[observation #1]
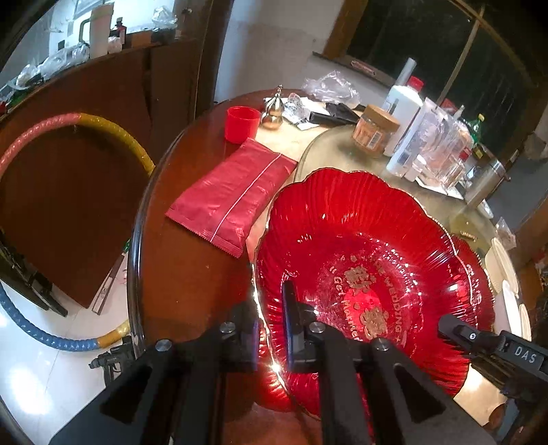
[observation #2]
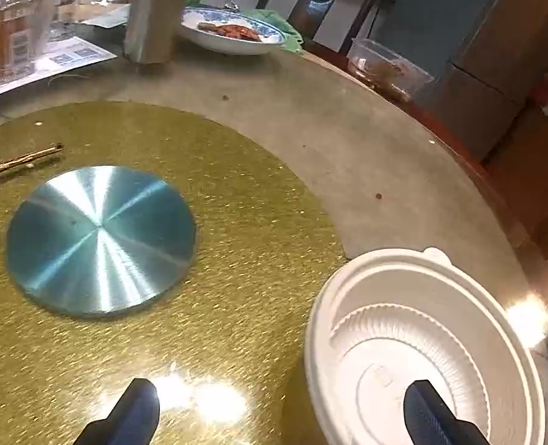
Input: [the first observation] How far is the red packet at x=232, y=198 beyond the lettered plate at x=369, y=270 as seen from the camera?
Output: The red packet at x=232, y=198 is farther by 4.4 centimeters.
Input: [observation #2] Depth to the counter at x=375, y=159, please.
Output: Approximately 42.0 centimeters.
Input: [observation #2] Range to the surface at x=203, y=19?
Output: Close to 51.1 centimeters.
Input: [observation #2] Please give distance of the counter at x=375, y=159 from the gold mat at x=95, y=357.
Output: Roughly 36.2 centimeters in a straight line.
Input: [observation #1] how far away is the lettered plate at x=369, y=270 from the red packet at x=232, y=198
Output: Roughly 14.5 centimeters in a straight line.
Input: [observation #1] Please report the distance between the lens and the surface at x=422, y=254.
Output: Roughly 16.8 centimeters.
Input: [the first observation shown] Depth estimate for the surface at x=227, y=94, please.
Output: Its depth is about 145.4 centimeters.
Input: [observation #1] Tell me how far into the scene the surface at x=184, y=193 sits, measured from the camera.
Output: That's 19.6 centimeters.
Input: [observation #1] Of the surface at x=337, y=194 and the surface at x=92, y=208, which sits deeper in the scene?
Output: The surface at x=92, y=208 is further away.
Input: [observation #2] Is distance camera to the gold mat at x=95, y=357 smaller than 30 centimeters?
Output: Yes
